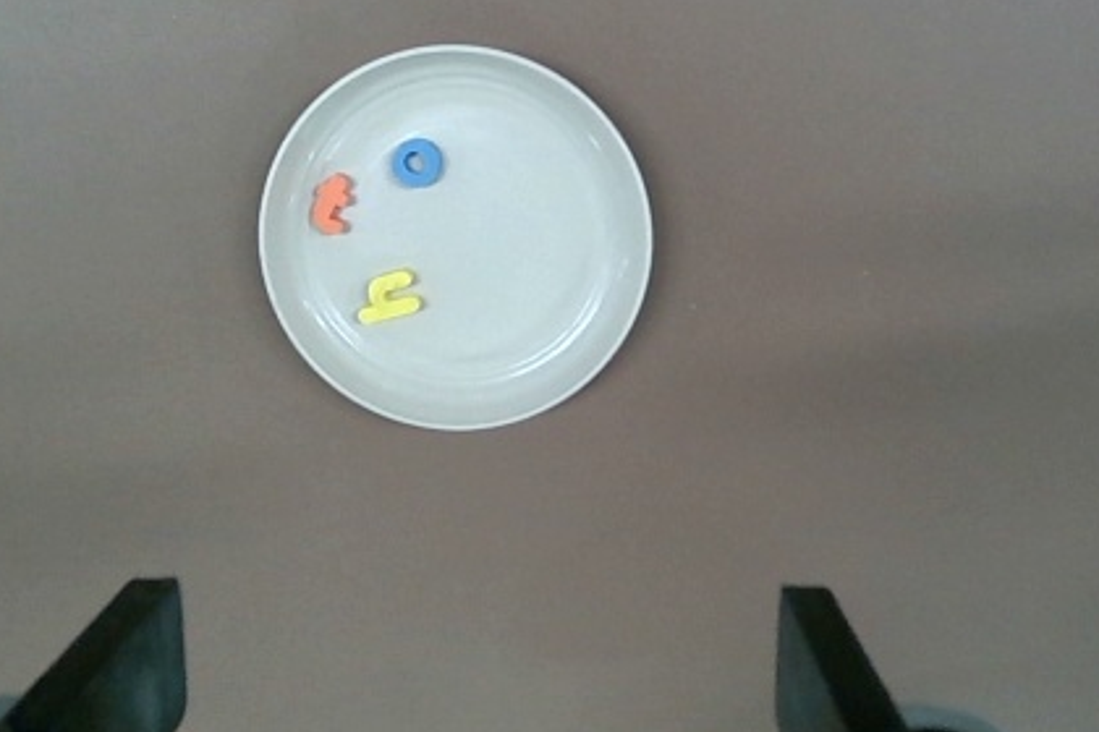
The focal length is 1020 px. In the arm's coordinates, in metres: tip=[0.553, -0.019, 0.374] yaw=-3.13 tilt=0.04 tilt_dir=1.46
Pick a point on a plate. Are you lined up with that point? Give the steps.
Plate: pixel (453, 215)
Going straight down, the gripper lands at: (531, 244)
Gap right in the picture ≈ -0.041 m
Gap up in the picture ≈ 0.016 m
Picture right, in the arm's axes = (cos(yaw), sin(yaw)) = (cos(-3.13), sin(-3.13)) = (-1.000, -0.012)
Picture up, in the arm's axes = (-sin(yaw), cos(yaw)) = (0.012, -1.000)
Move = gap right × picture right + gap up × picture up = -0.041 × (-1.000, -0.012) + 0.016 × (0.012, -1.000) = (0.041, -0.016) m
New position = tip + move = (0.553, -0.019) + (0.041, -0.016) = (0.594, -0.035) m
Distance to move = √(0.041² + (-0.016)²) = 0.044 m
Lined up (within 0.02 m)? 0.044 ≥ 0.02, so no
